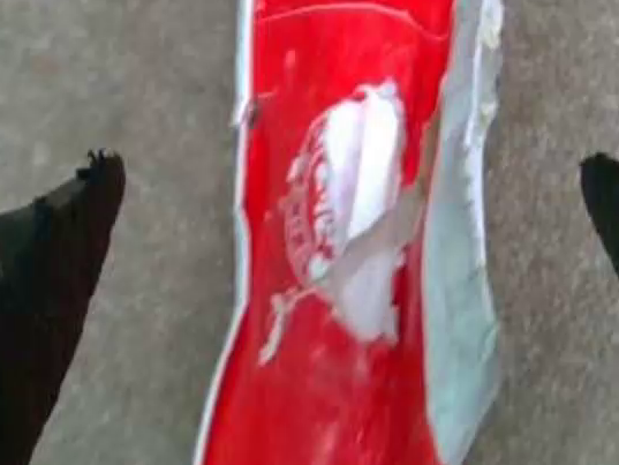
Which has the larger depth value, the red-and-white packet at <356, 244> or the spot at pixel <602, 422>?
the spot at pixel <602, 422>
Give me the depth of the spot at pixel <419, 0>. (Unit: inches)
6.2 inches
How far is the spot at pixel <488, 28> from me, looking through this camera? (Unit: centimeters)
14.1 centimeters
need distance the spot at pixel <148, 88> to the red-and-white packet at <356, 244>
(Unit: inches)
3.3 inches
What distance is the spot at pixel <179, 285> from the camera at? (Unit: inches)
7.2 inches
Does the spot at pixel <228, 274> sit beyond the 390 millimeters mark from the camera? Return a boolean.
false
